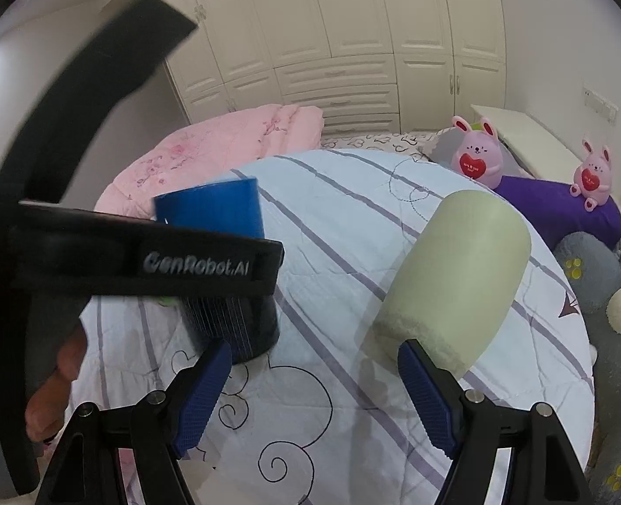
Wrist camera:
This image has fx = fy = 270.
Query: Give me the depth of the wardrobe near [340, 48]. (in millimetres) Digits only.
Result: 1349
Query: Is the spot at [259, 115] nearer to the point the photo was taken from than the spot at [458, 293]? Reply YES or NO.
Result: NO
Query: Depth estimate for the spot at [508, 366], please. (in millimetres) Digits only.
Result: 129
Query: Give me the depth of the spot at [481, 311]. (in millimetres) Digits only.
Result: 112
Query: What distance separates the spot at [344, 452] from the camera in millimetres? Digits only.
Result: 122
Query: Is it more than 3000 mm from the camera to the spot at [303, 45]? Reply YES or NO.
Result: NO
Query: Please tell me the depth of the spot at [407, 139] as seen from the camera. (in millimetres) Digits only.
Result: 1275
